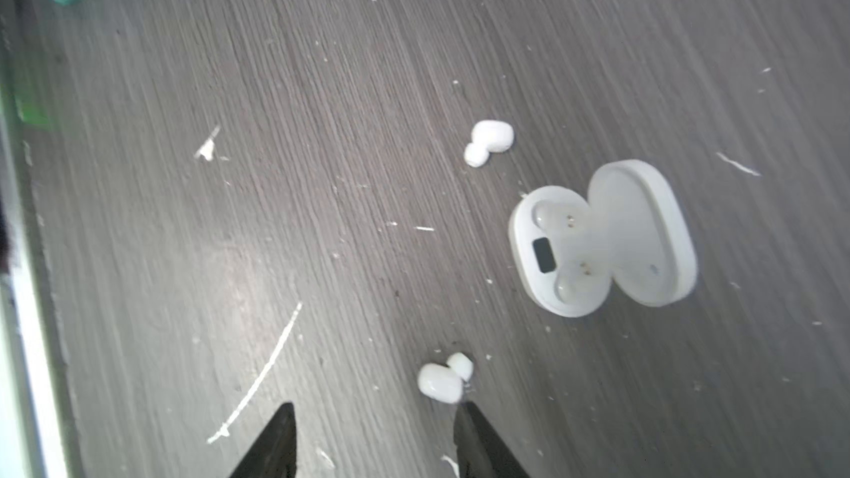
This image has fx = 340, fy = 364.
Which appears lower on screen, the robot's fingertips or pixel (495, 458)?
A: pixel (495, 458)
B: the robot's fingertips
A
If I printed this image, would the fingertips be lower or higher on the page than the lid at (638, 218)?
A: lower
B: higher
A
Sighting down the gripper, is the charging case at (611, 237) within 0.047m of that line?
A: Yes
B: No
B
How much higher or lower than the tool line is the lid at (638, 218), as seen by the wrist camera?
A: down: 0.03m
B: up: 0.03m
B
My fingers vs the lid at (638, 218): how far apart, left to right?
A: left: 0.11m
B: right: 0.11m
B
